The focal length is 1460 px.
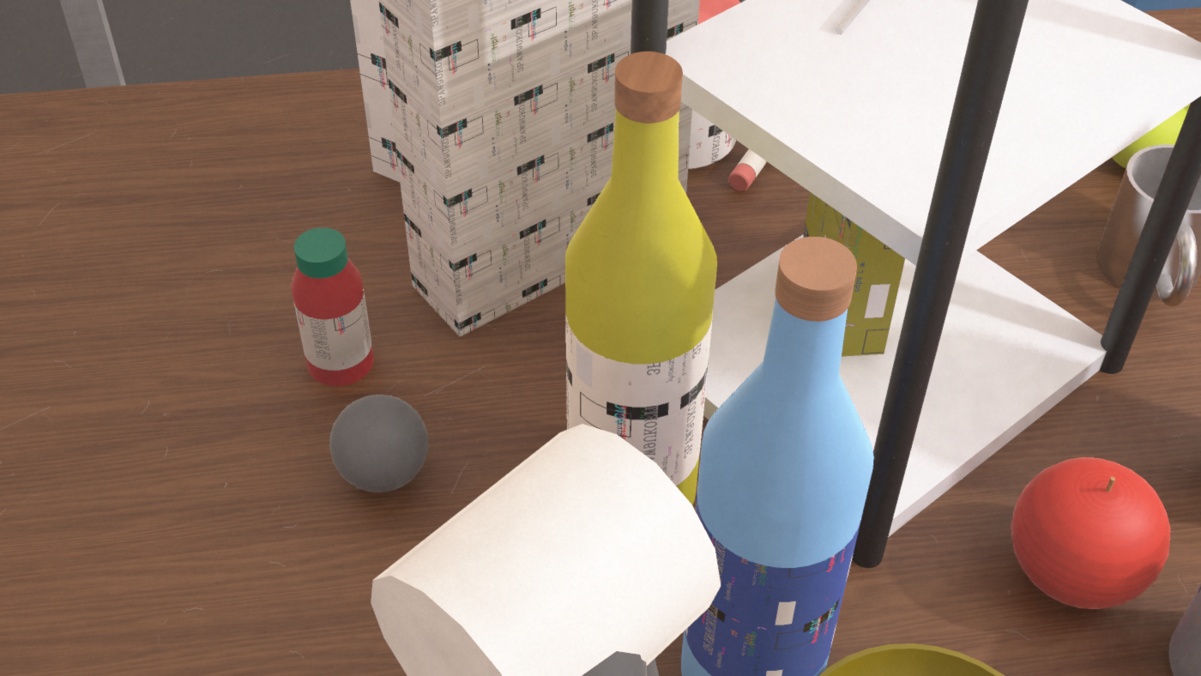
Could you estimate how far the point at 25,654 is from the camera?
78.6 centimetres

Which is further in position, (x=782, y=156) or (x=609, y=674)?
(x=782, y=156)

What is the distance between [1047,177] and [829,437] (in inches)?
7.39

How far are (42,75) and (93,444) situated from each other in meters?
2.00

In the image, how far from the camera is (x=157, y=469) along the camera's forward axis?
0.87 meters

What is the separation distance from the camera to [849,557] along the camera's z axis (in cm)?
67.6

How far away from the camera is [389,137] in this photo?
40.30 inches

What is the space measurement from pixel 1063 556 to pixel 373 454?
37.8 cm

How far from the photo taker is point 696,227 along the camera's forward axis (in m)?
0.71

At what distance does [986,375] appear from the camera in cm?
90.7

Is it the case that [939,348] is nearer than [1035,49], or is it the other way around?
[1035,49]

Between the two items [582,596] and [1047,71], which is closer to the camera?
[582,596]

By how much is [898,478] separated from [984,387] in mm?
158

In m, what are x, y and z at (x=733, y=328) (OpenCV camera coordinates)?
(0.084, -0.006, 0.932)

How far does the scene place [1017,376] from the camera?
35.68 inches

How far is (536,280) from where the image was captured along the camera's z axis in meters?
0.96

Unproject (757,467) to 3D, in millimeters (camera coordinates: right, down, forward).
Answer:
(66, 55, 618)
